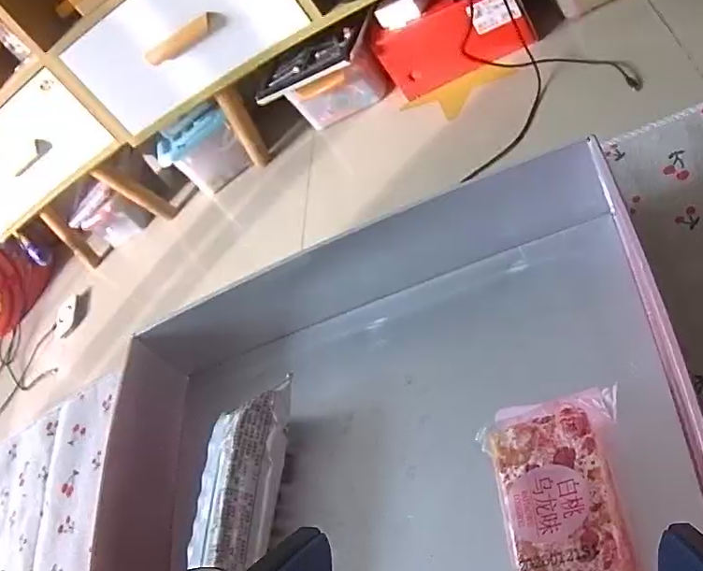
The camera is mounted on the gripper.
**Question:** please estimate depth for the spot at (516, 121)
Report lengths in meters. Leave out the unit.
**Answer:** 0.889

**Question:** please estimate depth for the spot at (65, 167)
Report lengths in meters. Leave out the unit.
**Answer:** 1.145

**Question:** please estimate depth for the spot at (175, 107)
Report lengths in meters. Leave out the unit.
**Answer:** 1.067

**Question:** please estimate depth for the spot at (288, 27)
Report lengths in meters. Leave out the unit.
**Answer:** 0.973

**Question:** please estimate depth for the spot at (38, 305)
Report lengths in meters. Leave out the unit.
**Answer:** 1.437

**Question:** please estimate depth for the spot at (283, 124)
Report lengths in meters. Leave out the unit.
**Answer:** 1.195

